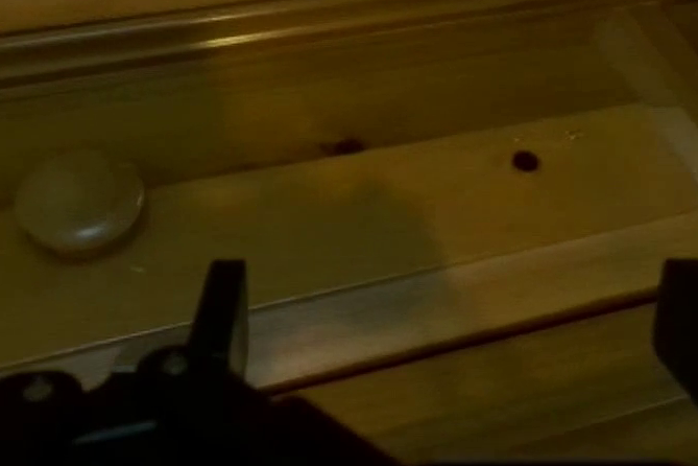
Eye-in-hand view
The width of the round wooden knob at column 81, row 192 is 4.5 cm.
